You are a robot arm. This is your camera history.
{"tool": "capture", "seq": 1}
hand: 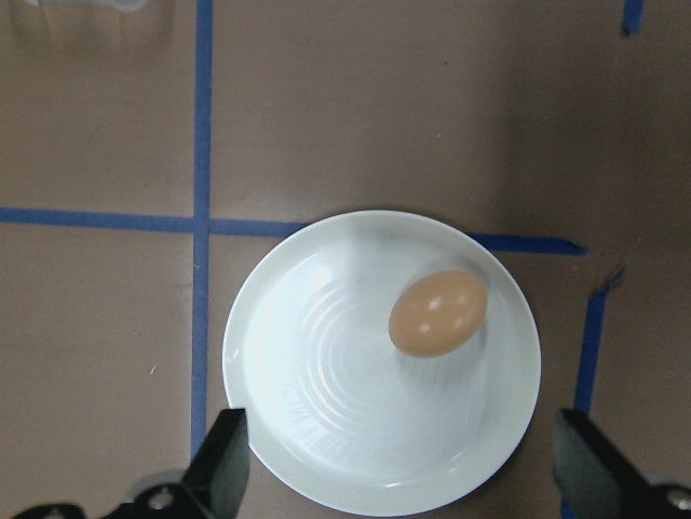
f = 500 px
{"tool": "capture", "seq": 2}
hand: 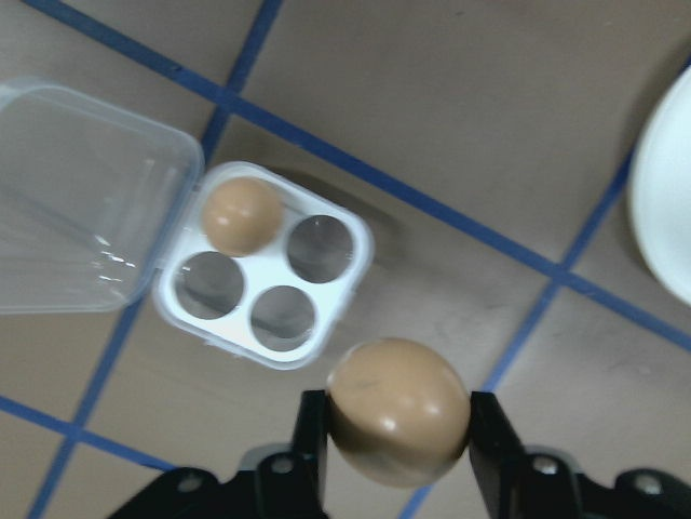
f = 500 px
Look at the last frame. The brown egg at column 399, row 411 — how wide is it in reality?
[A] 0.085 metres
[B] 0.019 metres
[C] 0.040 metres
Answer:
C
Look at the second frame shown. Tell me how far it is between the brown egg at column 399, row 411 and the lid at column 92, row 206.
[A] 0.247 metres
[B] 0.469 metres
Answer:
A
